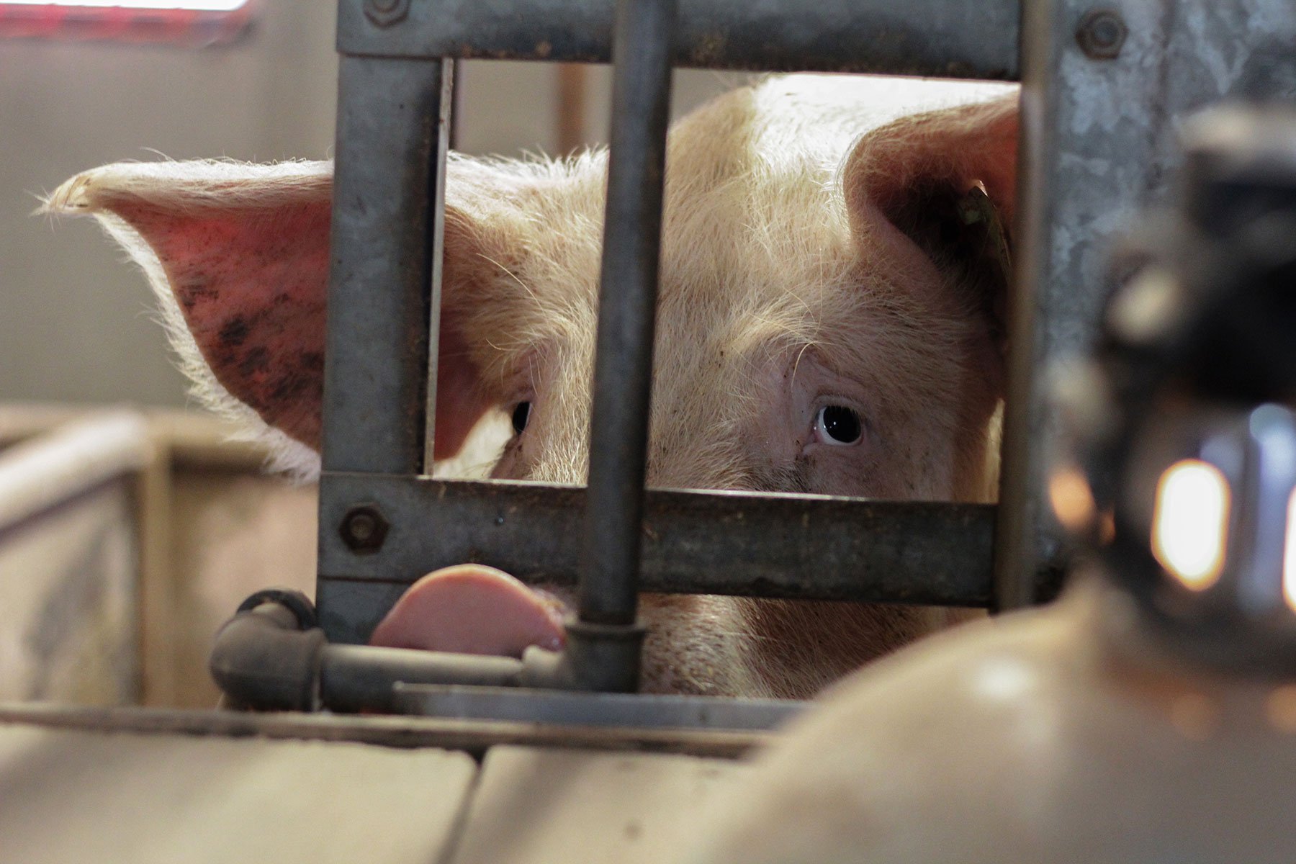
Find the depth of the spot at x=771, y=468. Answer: ~118.9 centimetres.
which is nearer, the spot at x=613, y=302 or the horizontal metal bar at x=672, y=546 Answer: The spot at x=613, y=302.
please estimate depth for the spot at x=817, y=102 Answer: ~142.8 centimetres.
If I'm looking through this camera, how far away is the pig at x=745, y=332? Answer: ~122.6 centimetres.
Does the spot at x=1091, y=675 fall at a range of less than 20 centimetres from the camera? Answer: Nope.
